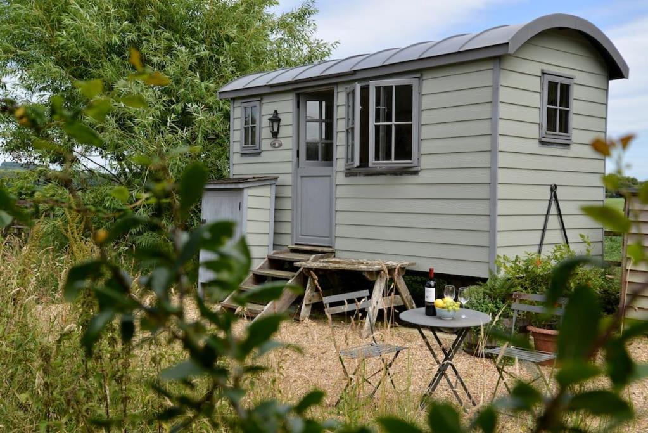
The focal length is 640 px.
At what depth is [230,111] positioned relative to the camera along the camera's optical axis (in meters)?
9.63

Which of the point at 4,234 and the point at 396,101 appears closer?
the point at 396,101

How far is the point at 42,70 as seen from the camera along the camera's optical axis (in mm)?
11375

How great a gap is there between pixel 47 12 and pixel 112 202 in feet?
15.6

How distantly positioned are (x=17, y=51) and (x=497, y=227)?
31.6 ft

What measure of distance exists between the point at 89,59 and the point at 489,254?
332 inches

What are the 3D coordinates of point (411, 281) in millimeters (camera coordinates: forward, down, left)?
(10430, 1049, -1419)

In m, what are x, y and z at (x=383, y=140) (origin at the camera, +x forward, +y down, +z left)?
(7.30, -0.86, -0.68)

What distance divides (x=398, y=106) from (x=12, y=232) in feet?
18.1

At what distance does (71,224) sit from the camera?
3.20m

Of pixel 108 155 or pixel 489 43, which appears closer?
pixel 489 43

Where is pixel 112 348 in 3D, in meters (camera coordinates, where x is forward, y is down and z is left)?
(2.47, 0.51, 0.81)

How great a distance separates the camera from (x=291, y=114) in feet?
28.1

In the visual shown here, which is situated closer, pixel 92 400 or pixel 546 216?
pixel 92 400

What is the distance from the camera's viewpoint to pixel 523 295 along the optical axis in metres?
5.81

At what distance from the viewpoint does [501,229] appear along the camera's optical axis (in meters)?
6.62

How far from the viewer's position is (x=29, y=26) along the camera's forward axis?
12.0m

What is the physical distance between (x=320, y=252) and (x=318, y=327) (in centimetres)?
147

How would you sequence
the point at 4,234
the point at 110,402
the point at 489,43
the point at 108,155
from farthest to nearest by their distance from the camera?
the point at 108,155 > the point at 4,234 > the point at 489,43 > the point at 110,402

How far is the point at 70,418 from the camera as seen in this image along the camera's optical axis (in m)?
2.80

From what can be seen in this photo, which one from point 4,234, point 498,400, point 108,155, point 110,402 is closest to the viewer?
point 498,400

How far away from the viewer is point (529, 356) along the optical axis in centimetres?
425

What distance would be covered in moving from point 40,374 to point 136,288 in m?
0.76
